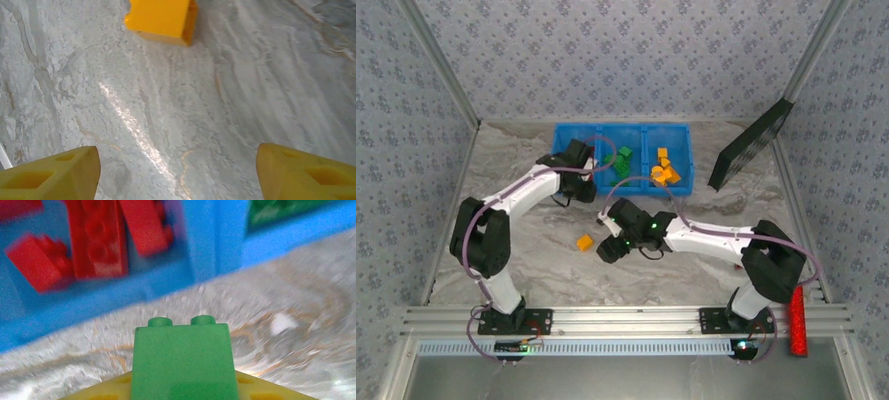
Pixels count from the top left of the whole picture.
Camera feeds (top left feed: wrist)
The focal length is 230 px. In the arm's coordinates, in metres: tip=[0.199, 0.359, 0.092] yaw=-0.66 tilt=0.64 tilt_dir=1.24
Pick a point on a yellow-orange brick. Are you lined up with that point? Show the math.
Yellow-orange brick: pixel (161, 14)
Where the gripper would land, going straight down: (202, 134)
Error right in the picture ~ -0.019 m
Error up in the picture ~ 0.078 m
Picture right, in the arm's axes = (cos(yaw), sin(yaw)) = (cos(-0.66), sin(-0.66)) = (0.790, -0.613)
Picture up, in the arm's axes = (-sin(yaw), cos(yaw)) = (0.613, 0.790)
Move = error right * picture right + error up * picture up = -0.019 * (0.790, -0.613) + 0.078 * (0.613, 0.790) = (0.033, 0.073) m
Goal = tip + move = (0.199, 0.359) + (0.033, 0.073) = (0.232, 0.432) m
Length of the move = sqrt(0.033**2 + 0.073**2) = 0.080 m
Lined up (within 0.02 m)? 0.080 >= 0.02, so no
